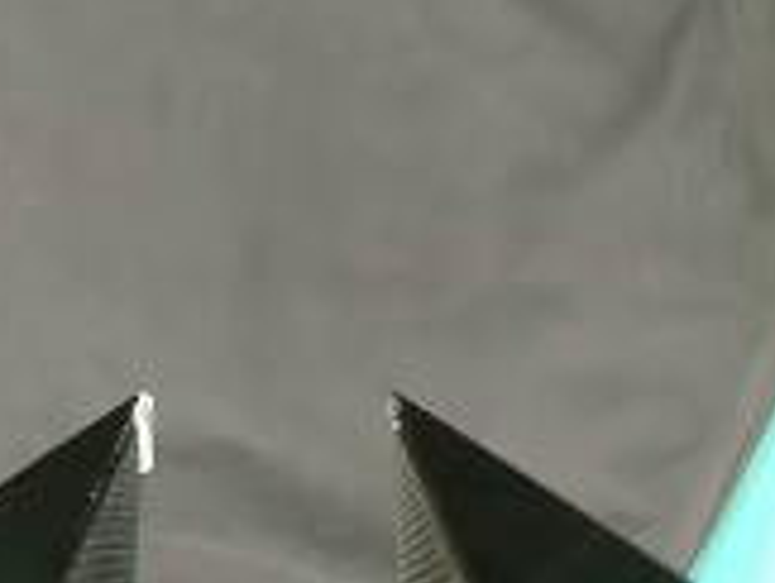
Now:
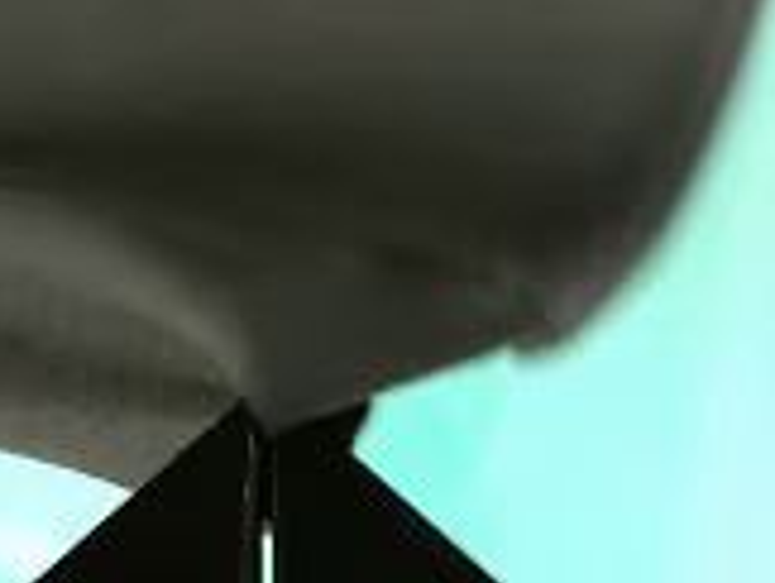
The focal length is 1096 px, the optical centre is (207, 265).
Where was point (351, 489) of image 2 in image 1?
on the gripper
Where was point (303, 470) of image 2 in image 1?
on the gripper
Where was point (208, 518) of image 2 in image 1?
on the gripper
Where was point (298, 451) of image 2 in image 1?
on the gripper
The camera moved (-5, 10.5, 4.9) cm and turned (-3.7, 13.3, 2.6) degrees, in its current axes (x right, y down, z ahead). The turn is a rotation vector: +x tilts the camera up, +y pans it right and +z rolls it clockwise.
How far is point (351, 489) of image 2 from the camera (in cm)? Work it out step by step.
In image 1: it moves with the camera, so can't triangulate
Estimated depth ≈ 12.8 cm
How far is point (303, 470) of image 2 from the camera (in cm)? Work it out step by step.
In image 1: it moves with the camera, so can't triangulate
Estimated depth ≈ 13.5 cm
